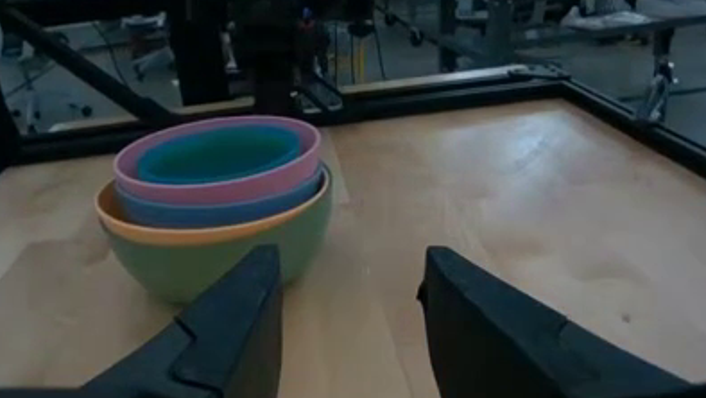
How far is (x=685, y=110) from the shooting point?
3021 mm

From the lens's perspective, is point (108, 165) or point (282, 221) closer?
point (282, 221)

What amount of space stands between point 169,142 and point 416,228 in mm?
213

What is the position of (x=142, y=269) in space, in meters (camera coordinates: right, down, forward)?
(-0.136, 0.046, 0.366)

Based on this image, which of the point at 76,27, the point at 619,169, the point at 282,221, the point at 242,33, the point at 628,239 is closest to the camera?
the point at 282,221

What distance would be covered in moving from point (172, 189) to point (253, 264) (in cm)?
26.8

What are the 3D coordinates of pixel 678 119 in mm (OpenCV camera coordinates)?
(1533, -383, 2925)

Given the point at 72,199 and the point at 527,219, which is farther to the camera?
the point at 72,199

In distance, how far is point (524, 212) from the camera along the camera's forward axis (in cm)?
50.5

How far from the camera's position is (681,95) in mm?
3226

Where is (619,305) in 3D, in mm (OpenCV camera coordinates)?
(164, 66, 384)

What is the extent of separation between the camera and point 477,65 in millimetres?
2926

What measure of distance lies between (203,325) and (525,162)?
22.12 inches

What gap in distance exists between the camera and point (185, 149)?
0.456 meters

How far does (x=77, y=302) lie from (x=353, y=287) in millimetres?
207

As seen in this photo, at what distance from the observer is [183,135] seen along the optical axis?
0.457 meters

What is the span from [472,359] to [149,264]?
1.027 ft

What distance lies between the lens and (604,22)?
2.822m

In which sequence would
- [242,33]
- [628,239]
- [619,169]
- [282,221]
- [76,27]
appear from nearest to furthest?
[282,221], [628,239], [619,169], [242,33], [76,27]

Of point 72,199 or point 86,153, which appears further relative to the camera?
point 86,153

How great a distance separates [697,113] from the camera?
295.6 centimetres

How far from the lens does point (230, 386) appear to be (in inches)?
2.55

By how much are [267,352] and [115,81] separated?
0.691 m
